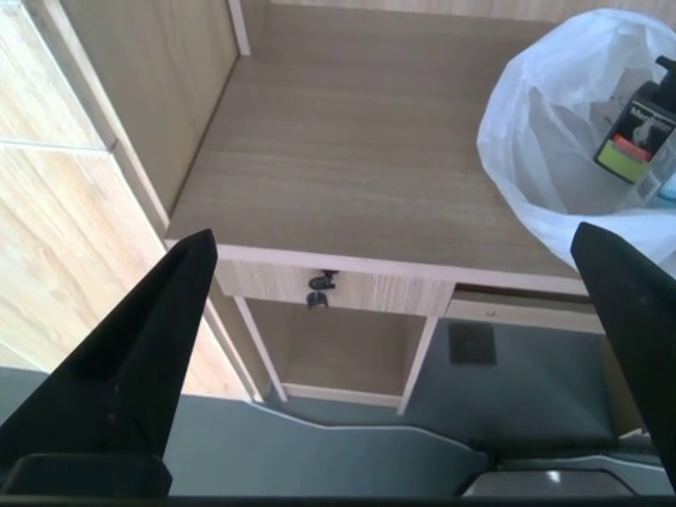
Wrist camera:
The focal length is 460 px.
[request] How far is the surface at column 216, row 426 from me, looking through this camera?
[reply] 105.8 centimeters
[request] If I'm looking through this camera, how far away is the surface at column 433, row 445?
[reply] 101.6 centimeters
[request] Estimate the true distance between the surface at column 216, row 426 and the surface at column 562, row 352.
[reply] 85.2 centimeters
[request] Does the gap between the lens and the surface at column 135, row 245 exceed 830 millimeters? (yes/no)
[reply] no
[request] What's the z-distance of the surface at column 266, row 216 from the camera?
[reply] 48.5 centimeters
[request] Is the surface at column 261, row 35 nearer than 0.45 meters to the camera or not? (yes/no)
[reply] no
